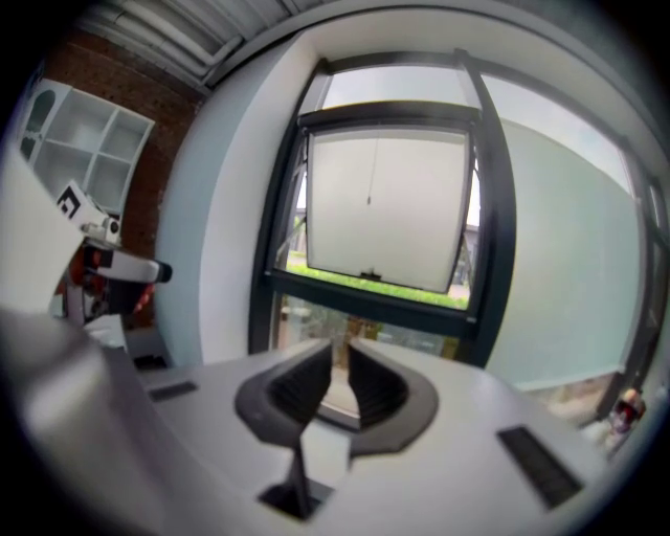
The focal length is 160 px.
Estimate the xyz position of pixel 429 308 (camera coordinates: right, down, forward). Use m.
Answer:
(0.296, 0.148, 0.460)

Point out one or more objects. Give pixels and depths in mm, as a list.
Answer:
- tilted pane [419,219]: 685 mm

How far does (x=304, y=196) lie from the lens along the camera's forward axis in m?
0.861

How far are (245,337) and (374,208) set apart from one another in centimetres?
91.8

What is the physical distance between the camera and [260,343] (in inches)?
28.90

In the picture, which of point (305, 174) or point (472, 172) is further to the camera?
point (305, 174)

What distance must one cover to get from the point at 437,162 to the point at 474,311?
637mm

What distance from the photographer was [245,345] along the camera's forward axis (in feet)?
2.240

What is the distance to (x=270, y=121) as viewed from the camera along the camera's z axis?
0.553m

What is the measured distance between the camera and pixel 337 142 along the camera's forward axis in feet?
2.348

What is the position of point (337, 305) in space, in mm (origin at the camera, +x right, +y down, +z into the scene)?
(-4, 157, 571)

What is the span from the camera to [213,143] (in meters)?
0.494

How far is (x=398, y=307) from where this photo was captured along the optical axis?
492 millimetres

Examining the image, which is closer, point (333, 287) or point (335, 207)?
point (333, 287)

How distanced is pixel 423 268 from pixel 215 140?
3.829ft

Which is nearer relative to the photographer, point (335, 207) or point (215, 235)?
point (215, 235)

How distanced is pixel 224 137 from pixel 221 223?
0.370 m

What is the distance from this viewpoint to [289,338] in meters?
0.960
